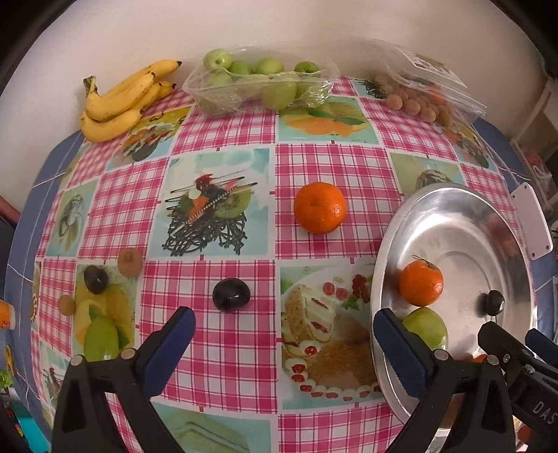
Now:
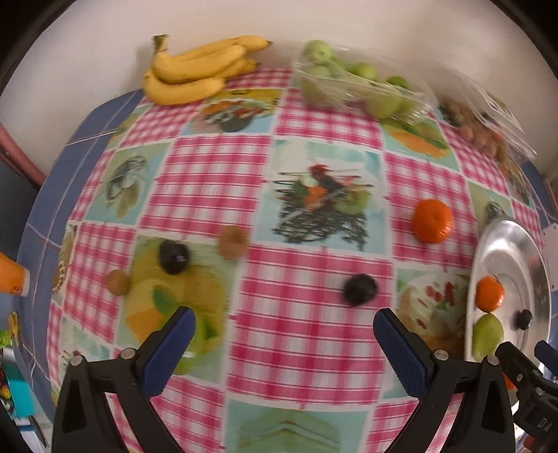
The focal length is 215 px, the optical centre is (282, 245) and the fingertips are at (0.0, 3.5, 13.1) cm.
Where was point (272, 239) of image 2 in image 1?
[162, 254]
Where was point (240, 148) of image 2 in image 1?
[144, 174]
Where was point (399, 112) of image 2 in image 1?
[296, 98]
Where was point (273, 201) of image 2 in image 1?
[164, 219]
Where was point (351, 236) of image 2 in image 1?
[228, 240]
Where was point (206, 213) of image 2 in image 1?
[117, 239]
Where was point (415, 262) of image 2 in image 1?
[304, 257]
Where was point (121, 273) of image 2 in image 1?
[69, 298]
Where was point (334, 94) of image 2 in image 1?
[222, 100]
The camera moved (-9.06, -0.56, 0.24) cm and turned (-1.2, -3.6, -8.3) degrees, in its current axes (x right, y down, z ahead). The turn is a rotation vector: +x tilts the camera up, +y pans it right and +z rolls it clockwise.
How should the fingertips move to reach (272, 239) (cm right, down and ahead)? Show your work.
Same point in image 1: (162, 254)
Lens distortion: too large to triangulate
Depth by eye ≈ 17.6 cm
Right of the camera = (x - centre x) · depth / focal length = (272 - 282) · 17.6 / 215 = -0.8 cm
Down from the camera = (y - centre y) · depth / focal length = (239 - 245) · 17.6 / 215 = -0.5 cm
Offset = (right, down, depth) - fingertips = (-0.8, -0.5, 17.6) - (0.0, 3.5, 13.1) = (-0.8, -4.0, 4.5) cm
If I closed now, would that point be between the fingertips? no
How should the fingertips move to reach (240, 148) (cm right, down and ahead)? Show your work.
Same point in image 1: (144, 174)
Lens distortion: too large to triangulate
Depth by eye ≈ 20.9 cm
Right of the camera ≈ -4.4 cm
Down from the camera ≈ -10.3 cm
Offset = (right, down, depth) - fingertips = (-4.4, -10.3, 20.9) - (0.0, 3.5, 13.1) = (-4.4, -13.8, 7.8) cm
If I closed now, would that point be between the fingertips? no
